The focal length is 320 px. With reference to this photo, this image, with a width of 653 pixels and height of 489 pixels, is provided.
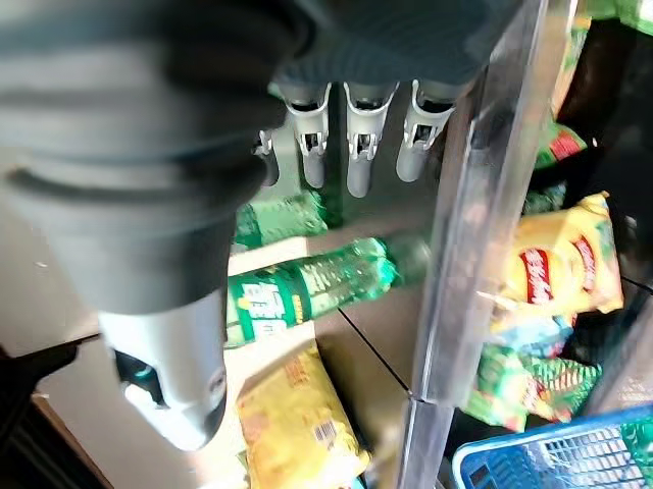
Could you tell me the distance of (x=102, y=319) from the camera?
6.3 cm

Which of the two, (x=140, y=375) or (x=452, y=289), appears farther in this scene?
(x=452, y=289)

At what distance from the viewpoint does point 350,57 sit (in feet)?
0.231

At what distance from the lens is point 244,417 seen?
1.945 ft

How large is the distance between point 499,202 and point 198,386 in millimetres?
188

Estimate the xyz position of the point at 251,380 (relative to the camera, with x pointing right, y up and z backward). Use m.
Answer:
(-0.116, -0.233, -0.621)

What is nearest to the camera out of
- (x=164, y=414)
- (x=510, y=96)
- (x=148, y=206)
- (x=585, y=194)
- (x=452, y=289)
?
(x=148, y=206)

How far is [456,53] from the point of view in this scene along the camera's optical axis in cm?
7.5

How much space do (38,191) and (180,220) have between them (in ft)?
0.066

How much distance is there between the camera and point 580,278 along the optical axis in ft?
1.549

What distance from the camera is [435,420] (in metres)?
0.313

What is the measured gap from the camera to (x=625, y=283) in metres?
0.478

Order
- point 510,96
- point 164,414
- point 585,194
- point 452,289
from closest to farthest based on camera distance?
point 164,414 < point 510,96 < point 452,289 < point 585,194

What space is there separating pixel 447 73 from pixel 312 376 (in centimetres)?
56.2

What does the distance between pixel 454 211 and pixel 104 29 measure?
0.194 meters

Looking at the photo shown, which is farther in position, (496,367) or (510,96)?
(496,367)

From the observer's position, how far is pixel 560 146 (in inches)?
19.15

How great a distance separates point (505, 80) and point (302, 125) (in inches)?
4.05

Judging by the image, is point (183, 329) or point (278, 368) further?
point (278, 368)

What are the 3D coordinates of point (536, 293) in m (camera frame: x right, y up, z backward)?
(0.339, -0.052, -0.488)

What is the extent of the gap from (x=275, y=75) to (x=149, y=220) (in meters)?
0.038

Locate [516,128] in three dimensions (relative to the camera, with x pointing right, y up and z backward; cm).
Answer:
(10.6, 6.8, -16.7)

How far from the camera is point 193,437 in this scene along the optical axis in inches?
3.37
